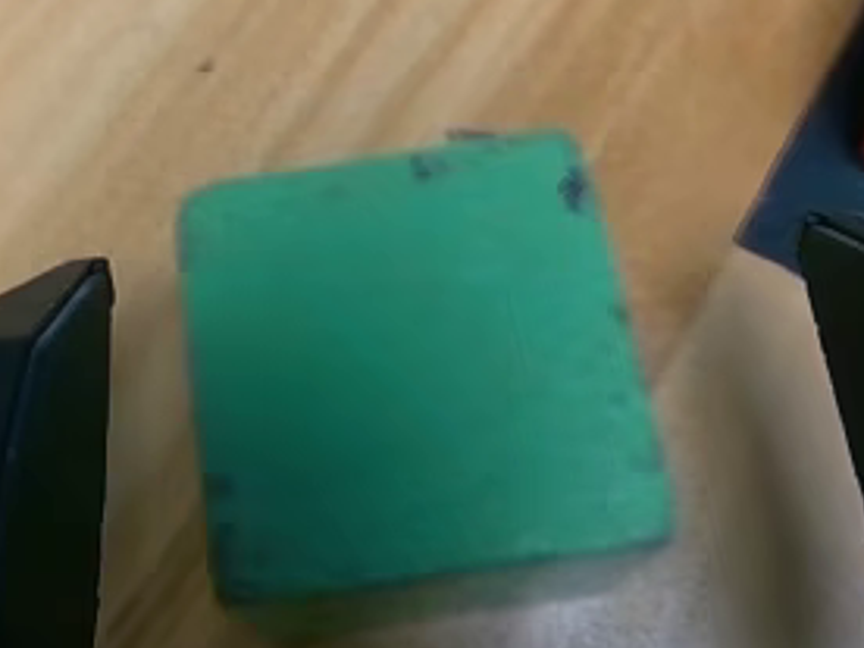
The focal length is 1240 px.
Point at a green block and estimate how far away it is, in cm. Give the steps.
Position in the image: (421, 396)
Endpoints: (196, 418), (634, 345)
Apparent span = sqrt((634 - 196)**2 + (418 - 345)**2) = 444 px
Actual span ~ 4.3 cm
Distance from the camera = focal length * actual span / apparent span = 1240 * 4.3 / 444 = 12.0 cm
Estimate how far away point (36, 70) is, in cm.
17.2
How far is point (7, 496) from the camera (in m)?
0.09
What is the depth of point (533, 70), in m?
0.17
